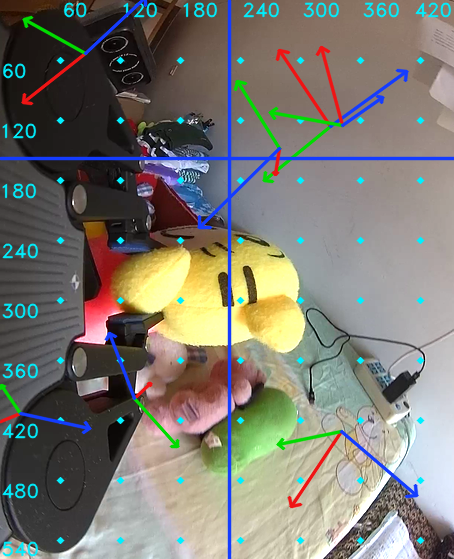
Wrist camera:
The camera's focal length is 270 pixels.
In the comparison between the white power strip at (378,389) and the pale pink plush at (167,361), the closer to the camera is the pale pink plush.
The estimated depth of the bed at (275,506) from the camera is 24.6 centimetres.
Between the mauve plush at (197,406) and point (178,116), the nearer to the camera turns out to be the mauve plush at (197,406).
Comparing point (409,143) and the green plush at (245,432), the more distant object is point (409,143).
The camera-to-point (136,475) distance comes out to 21.8 centimetres.
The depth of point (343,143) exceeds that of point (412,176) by 14.1 centimetres.
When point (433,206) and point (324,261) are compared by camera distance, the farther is point (324,261).
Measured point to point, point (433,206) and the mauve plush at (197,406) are 63.9 centimetres apart.
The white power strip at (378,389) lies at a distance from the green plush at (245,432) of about 38.9 centimetres.
